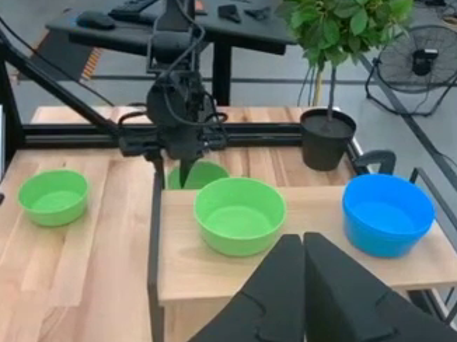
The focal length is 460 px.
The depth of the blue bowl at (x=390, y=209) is 62.8 cm.
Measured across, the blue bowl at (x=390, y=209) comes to 11.4 cm.
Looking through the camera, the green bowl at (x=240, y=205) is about 63.1 cm away.
